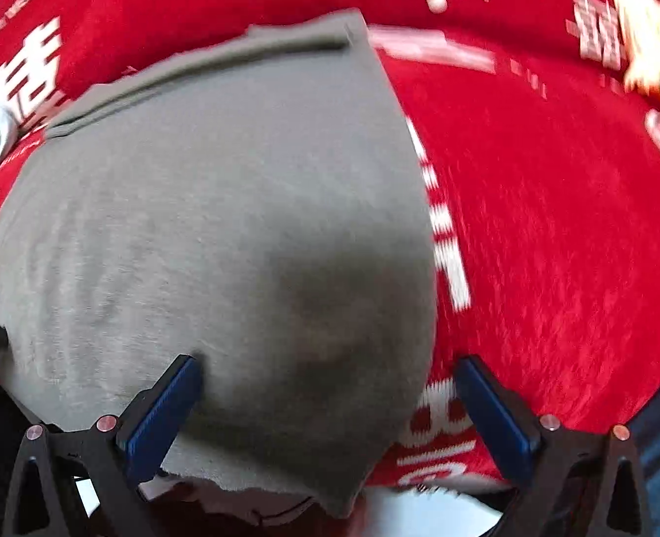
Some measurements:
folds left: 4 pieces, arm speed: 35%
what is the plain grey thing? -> It's a piece of grey fabric, maybe a garment or cloth.
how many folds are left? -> 4 pieces
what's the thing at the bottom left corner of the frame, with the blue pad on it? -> It's one of the gripper's fingers.
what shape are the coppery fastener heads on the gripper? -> They're round.
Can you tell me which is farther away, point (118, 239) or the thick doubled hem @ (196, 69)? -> The thick doubled hem @ (196, 69) is the farther one.
